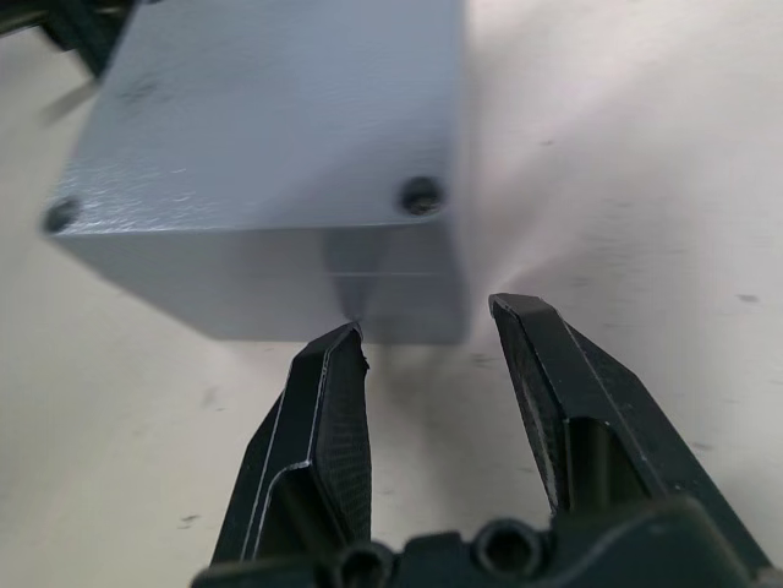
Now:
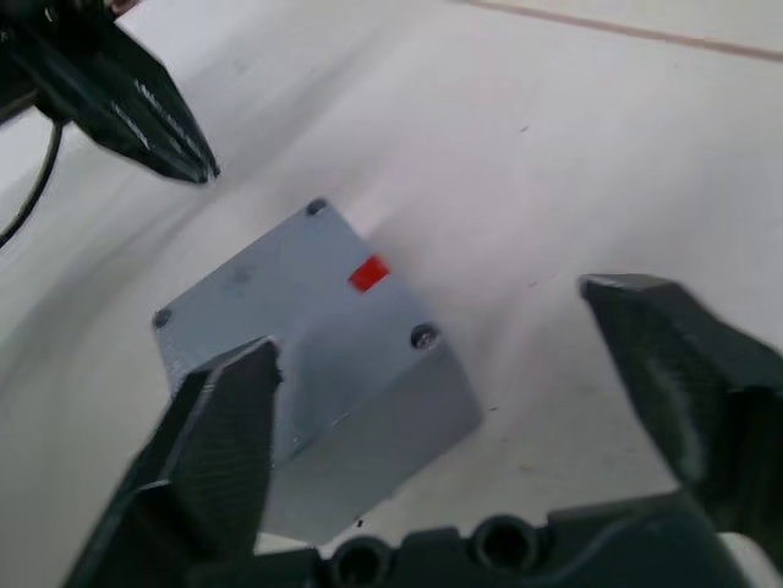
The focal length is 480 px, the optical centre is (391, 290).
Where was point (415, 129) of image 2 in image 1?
out of view
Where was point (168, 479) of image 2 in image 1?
on the gripper
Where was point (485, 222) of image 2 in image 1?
[570, 47]
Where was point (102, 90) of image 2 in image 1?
out of view
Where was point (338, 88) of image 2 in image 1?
out of view
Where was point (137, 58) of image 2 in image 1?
out of view
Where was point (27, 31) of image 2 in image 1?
out of view
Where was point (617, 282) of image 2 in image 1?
on the gripper
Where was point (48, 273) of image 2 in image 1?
out of view
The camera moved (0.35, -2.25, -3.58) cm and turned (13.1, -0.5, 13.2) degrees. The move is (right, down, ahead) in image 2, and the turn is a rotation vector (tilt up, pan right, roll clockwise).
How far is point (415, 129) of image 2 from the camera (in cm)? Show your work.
Same point in image 1: out of view, so can't triangulate
Depth ≈ 24.3 cm
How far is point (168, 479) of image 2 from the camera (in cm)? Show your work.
Same point in image 1: it moves with the camera, so can't triangulate
Depth ≈ 6.4 cm
